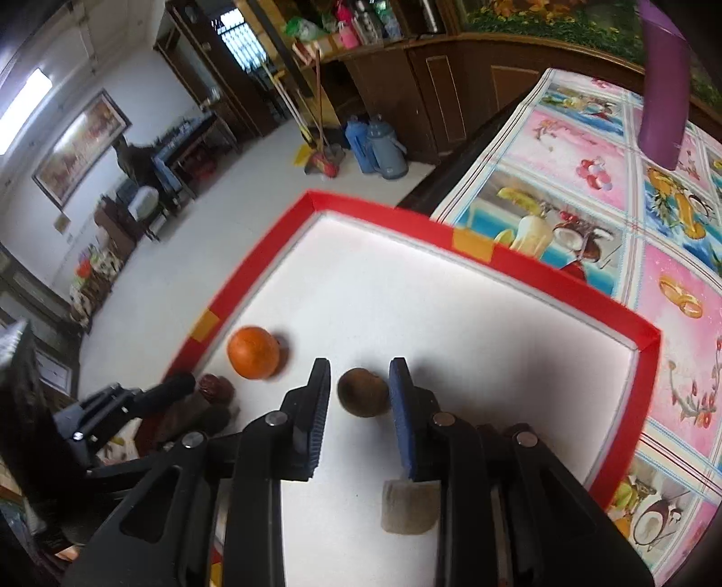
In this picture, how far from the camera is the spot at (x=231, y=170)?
Approximately 272.3 centimeters.
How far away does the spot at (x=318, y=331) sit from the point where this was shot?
Approximately 17.1 centimeters.
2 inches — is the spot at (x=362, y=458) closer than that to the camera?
No.
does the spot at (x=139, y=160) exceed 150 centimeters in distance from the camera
Yes.
